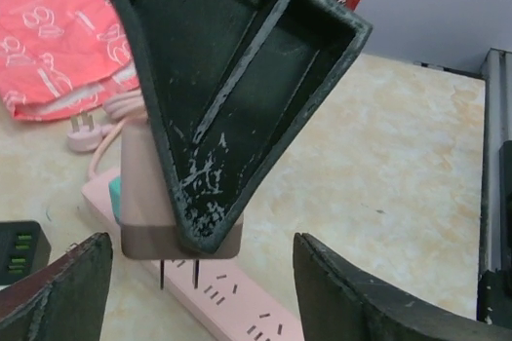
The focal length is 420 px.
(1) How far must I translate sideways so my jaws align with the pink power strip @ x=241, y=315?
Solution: Best guess: 2.8 centimetres right.
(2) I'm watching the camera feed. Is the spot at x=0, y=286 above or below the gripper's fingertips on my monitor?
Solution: In the photo, the spot at x=0, y=286 is below the gripper's fingertips.
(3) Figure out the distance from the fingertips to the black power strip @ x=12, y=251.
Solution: roughly 22.9 centimetres
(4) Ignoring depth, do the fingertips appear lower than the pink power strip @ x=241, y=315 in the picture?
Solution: No.
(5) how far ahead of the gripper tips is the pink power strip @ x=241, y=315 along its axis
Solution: Approx. 4.0 centimetres.
